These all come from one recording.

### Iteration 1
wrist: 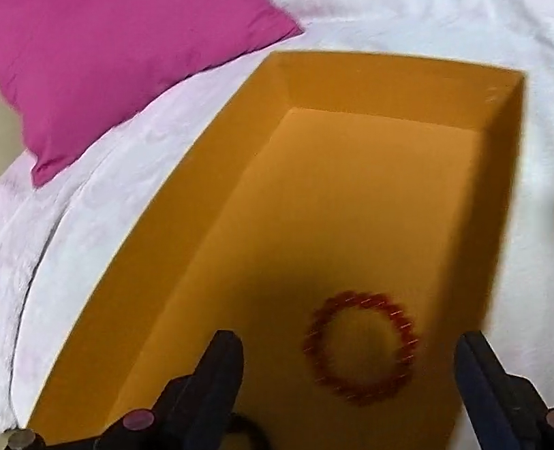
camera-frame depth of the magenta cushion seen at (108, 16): 0.427 meters.

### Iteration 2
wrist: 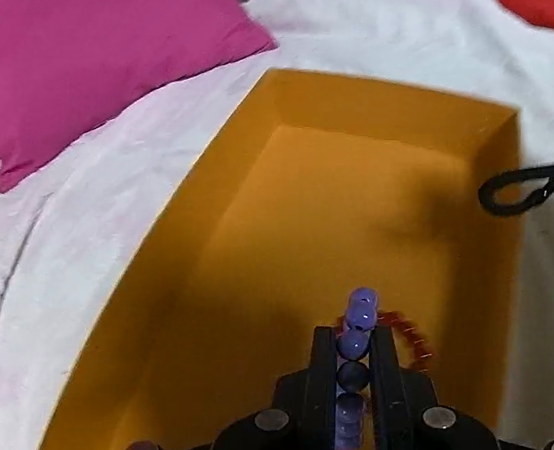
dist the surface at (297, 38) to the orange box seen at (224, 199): 0.357 meters.
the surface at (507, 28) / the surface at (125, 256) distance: 0.588 meters.

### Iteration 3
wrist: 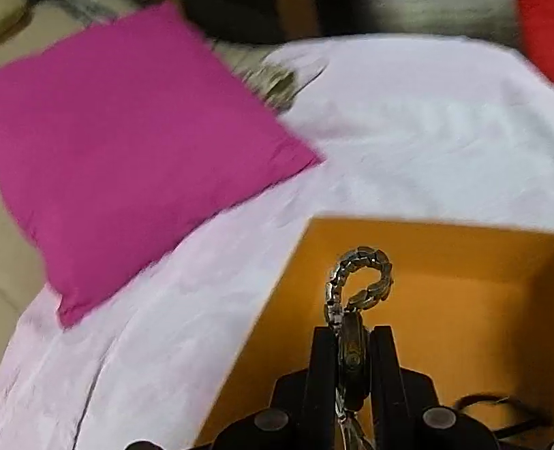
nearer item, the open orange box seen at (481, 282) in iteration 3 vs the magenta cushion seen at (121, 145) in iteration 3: The open orange box.
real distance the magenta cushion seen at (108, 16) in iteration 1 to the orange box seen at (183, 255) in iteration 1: 0.336 meters.
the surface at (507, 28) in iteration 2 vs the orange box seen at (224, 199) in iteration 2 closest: The orange box seen at (224, 199) in iteration 2.
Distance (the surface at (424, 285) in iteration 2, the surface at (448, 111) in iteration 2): 0.134 meters.
